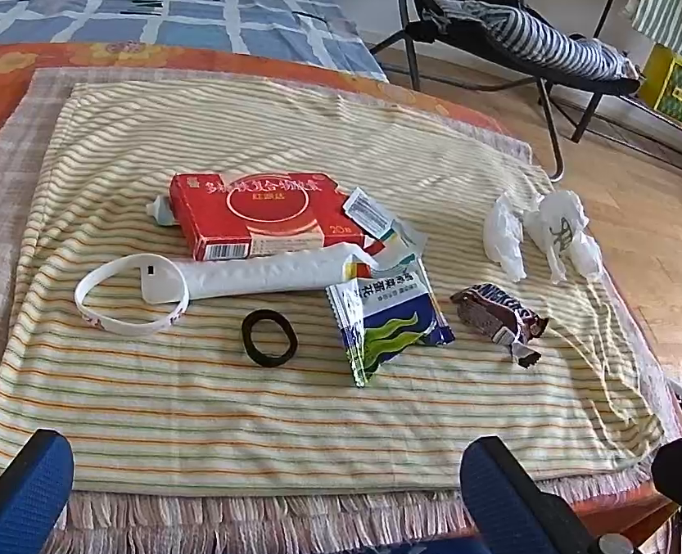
### Measure how far the spot at pixel (119,398) and the brown candy wrapper at (498,315) are from each other. Answer in mm.
277

### Locate a red box and estimate the distance from the camera (mm).
(256,213), 365 mm

### Which of the white wristband or the spot at pixel (479,486) is the shorter distance from the camera?
spot at pixel (479,486)

### Point to a white tube wrapper.
(260,278)

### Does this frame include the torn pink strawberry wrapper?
no

